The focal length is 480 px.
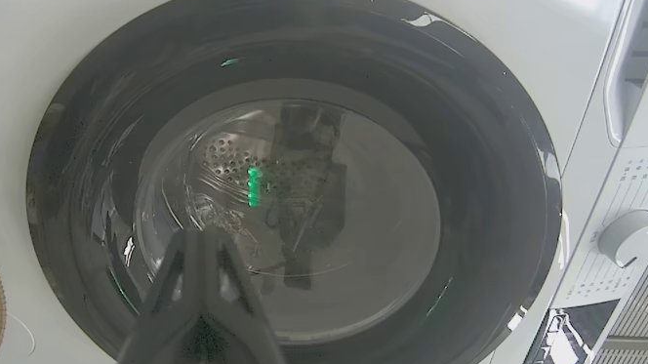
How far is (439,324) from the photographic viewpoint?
514 mm

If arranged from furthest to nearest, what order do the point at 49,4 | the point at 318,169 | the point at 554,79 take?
the point at 318,169, the point at 554,79, the point at 49,4

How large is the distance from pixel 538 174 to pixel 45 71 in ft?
1.292

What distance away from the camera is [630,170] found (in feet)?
1.478

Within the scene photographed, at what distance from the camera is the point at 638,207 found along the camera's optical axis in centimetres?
47.5

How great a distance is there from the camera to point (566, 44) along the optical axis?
38.1 centimetres

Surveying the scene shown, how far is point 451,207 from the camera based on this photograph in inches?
18.13

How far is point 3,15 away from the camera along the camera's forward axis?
12.77 inches

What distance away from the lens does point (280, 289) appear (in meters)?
0.549

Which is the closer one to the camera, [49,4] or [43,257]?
[49,4]

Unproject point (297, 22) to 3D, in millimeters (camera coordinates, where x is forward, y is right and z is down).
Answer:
(328, -18, -108)

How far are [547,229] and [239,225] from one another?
0.902ft

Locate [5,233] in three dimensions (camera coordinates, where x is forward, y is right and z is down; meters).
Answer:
(0.452, -0.330, 0.057)

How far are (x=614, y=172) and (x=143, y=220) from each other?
413 millimetres

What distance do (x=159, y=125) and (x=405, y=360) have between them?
0.346 meters

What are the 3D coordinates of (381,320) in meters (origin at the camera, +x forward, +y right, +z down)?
(0.534, 0.055, 0.143)

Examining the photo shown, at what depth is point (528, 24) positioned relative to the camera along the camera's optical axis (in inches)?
14.55

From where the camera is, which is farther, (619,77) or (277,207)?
(277,207)

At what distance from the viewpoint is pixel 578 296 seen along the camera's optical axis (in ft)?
1.766

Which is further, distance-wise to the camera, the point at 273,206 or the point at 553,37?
the point at 273,206

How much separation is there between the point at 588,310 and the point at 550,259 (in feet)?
0.456

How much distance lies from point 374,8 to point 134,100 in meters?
0.186

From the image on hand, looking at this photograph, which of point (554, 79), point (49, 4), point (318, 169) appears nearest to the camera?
point (49, 4)
